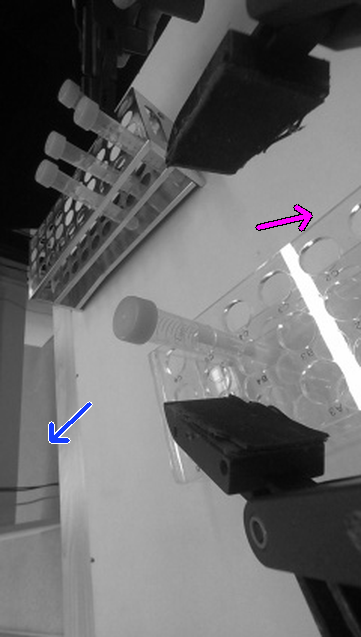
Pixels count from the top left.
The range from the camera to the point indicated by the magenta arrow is 0.231 m.
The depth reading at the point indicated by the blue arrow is 1.958 m.
